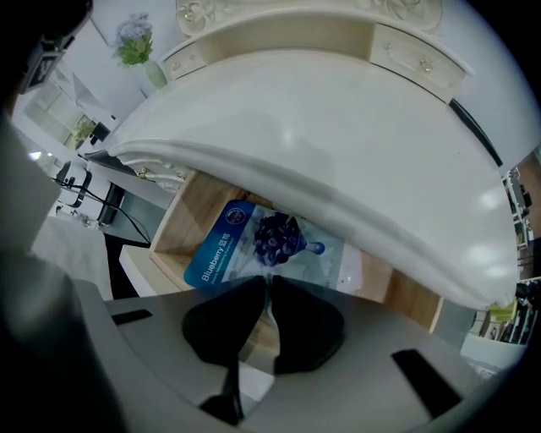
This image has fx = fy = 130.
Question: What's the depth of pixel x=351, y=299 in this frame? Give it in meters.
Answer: 0.062 meters

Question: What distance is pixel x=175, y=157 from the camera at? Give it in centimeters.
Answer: 8.2 centimeters

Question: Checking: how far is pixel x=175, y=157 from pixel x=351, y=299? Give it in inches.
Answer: 6.2 inches

